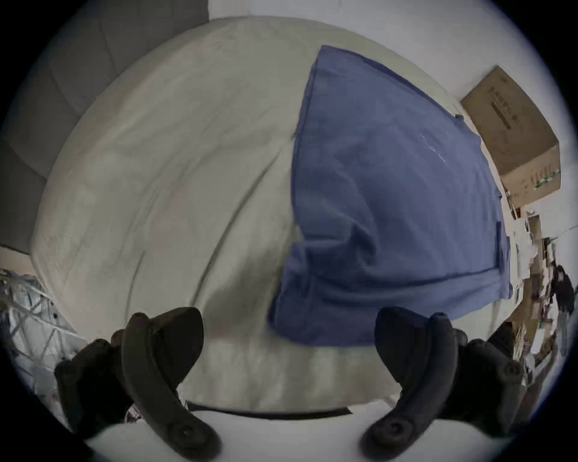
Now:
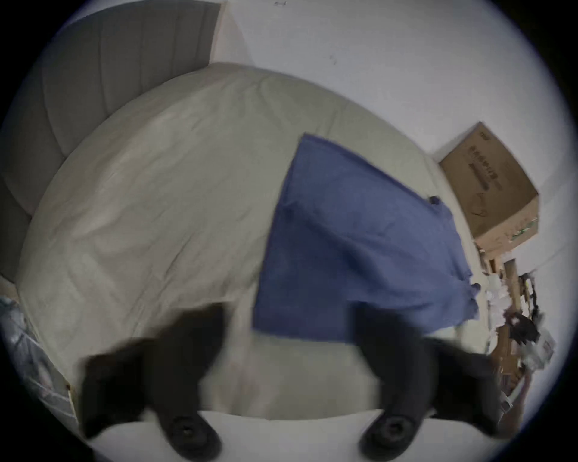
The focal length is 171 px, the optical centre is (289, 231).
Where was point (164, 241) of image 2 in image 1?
[199, 112]
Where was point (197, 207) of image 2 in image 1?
[232, 86]
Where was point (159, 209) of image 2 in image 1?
[192, 95]
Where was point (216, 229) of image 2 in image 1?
[254, 96]
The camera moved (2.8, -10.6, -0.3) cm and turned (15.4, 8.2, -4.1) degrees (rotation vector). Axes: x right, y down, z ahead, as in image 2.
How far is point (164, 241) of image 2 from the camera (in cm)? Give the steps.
In image 1: (199, 112)
Lens distortion: too large to triangulate
Depth ≈ 15.5 cm
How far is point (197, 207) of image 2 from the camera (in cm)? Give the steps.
In image 1: (232, 86)
Lens distortion: too large to triangulate
Depth ≈ 18.4 cm
